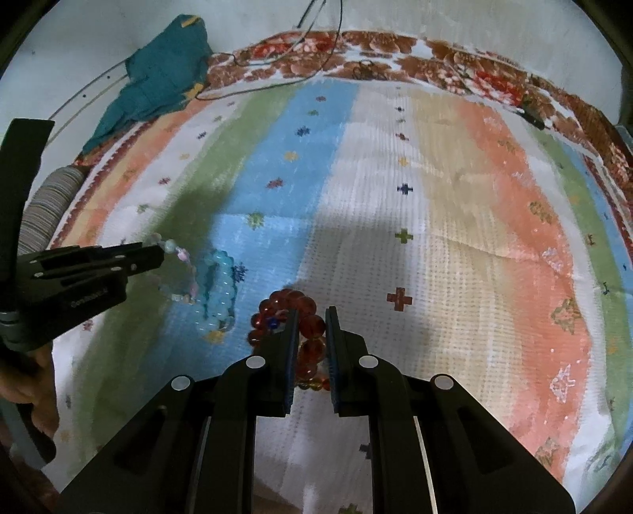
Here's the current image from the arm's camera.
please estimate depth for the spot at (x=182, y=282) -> I'd say 21.4 centimetres.
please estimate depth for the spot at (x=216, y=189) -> I'd say 27.8 centimetres.
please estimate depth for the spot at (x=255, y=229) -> I'd say 23.7 centimetres.
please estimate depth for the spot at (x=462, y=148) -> I'd say 27.4 centimetres.
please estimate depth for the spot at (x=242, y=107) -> I'd say 39.9 centimetres.
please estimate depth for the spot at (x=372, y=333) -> I'd say 17.1 centimetres.
